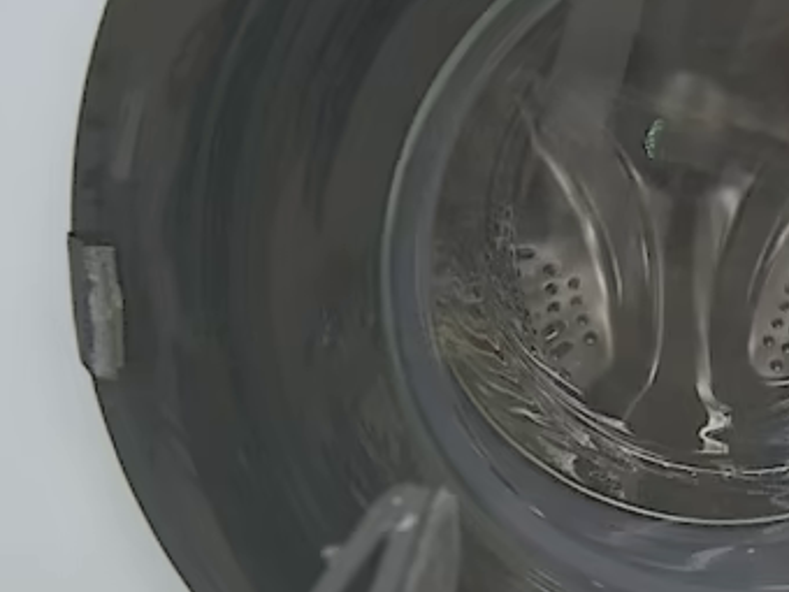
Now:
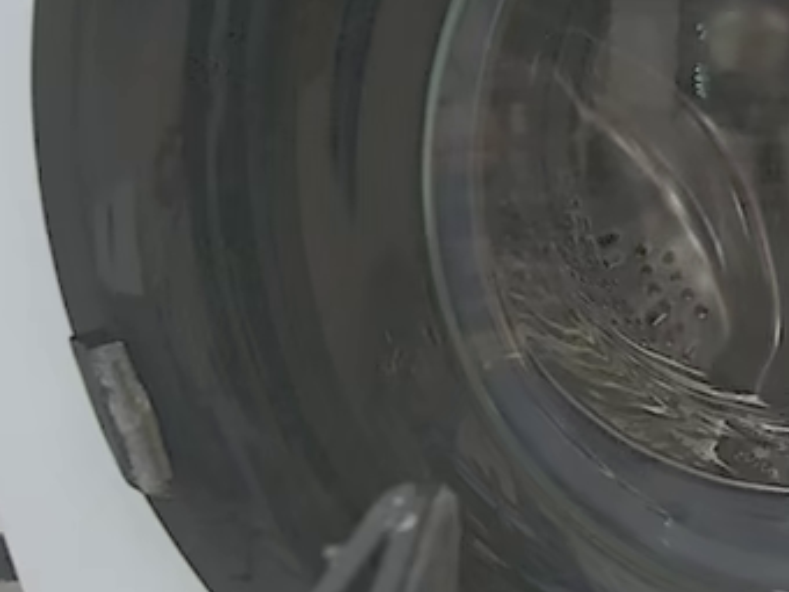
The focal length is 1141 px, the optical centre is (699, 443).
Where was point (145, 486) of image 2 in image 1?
[96, 369]
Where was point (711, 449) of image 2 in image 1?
[570, 459]
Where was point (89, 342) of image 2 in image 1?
[85, 239]
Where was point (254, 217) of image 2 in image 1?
[251, 176]
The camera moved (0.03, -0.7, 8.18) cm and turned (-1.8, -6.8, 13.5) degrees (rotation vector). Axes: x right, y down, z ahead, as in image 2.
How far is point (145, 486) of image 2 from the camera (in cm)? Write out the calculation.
Match in image 1: (96, 369)
Lens distortion: small
Without the rotation = (96, 369) rotated by (1.8, 6.8, -13.5) degrees = (254, 458)
Disparity in x = 254 - 145 = 109 px
Pixels from centre = 254 - 699 = -445 px
Depth = (focal length * move right - pixels from centre * move ahead) / disparity = (1141 * 0.03 - (-445) * 8.18) / 109 = (34.23 - (-3640.1)) / 109 = 3674.33 / 109 = 33.7 cm
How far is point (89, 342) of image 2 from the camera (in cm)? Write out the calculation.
Match in image 1: (85, 239)
Lens distortion: small
Without the rotation = (85, 239) rotated by (1.8, 6.8, -13.5) degrees = (214, 341)
Disparity in x = 214 - 89 = 125 px
Pixels from centre = 214 - 699 = -485 px
Depth = (focal length * move right - pixels from centre * move ahead) / disparity = (1141 * 0.03 - (-485) * 8.18) / 125 = (34.23 - (-3967.3)) / 125 = 4001.53 / 125 = 32.0 cm
